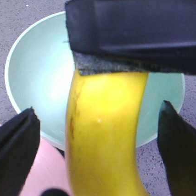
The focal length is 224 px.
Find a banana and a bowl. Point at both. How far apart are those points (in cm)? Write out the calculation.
Banana: at (105, 127), depth ≈ 9.7 cm
Bowl: at (40, 76), depth ≈ 30.1 cm
Difference in the image plane ≈ 8.9 cm
Depth difference = 30.1 - 9.7 = 20.4 cm
Straight-line distance = √(difference in the image plane² + depth difference²) = √(8.9² + 20.4²) = 22.3 cm
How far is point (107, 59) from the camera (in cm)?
8.9
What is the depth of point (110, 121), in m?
0.097
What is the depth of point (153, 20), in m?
0.073
